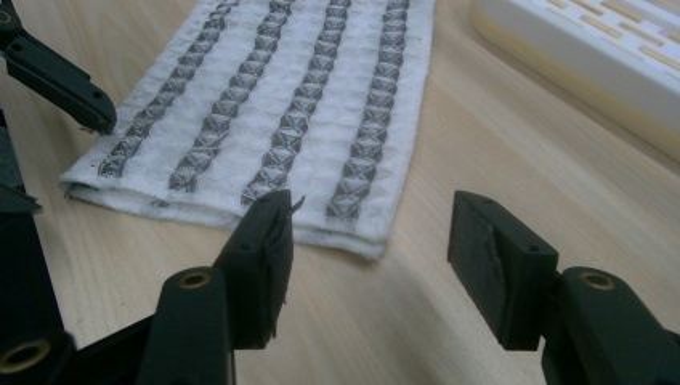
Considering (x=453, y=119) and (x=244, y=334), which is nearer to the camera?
(x=244, y=334)

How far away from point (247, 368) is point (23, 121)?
0.168 meters

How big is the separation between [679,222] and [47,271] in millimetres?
250

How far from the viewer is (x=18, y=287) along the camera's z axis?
0.430 ft

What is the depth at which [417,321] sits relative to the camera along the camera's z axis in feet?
0.405

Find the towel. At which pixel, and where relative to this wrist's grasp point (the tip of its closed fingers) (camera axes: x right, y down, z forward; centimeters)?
(307, 105), offset (-2.4, -4.8, 5.5)

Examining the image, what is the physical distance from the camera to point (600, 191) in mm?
144

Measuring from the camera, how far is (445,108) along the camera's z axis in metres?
0.168

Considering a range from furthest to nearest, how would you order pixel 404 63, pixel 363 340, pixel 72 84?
1. pixel 404 63
2. pixel 72 84
3. pixel 363 340

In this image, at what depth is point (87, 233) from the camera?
144mm

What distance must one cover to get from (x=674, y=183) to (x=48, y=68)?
0.857 feet

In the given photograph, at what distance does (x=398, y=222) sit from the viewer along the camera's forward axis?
0.465 feet

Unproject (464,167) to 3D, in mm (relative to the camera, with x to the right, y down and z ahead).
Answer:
(55, -11, 152)

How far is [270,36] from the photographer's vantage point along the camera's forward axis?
192 mm

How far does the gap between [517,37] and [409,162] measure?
0.093 meters

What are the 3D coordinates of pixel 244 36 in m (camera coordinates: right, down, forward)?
(-0.053, -0.087, 0.193)

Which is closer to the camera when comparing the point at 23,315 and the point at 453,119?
the point at 23,315

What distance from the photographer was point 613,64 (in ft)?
0.494
